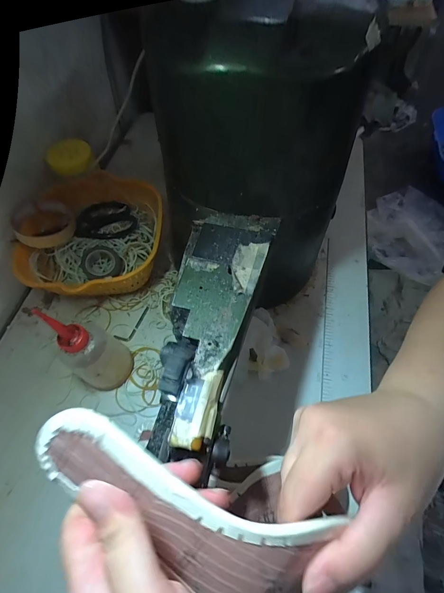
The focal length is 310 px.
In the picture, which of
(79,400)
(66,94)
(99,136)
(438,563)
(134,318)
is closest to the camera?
(438,563)

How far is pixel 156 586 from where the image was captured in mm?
128

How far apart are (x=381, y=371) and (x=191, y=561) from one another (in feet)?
3.865

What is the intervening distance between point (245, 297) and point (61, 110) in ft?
1.609

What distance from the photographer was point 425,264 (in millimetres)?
1304

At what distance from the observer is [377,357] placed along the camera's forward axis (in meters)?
1.208

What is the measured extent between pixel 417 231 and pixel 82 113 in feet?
4.493

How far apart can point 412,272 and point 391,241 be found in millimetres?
170

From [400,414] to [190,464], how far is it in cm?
13.0

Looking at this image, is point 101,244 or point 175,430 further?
point 101,244

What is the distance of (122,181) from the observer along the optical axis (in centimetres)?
50.4

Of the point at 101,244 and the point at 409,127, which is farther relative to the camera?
the point at 409,127

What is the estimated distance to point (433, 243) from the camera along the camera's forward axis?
1345 mm

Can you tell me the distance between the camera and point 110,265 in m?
0.458

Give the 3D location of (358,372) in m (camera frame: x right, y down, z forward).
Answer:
(0.185, 0.103, 0.421)

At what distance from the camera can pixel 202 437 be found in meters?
0.218

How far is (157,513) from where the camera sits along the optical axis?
0.163 metres

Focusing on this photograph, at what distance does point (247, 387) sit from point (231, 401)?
0.028m

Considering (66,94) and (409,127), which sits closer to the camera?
(66,94)

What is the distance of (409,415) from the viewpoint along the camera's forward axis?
18.7 cm

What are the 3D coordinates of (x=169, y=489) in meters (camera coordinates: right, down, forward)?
(-0.027, 0.100, 0.161)

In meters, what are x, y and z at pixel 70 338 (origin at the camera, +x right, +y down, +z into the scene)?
(-0.157, 0.044, 0.323)

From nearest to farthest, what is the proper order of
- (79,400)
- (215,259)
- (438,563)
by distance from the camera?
(438,563) < (215,259) < (79,400)
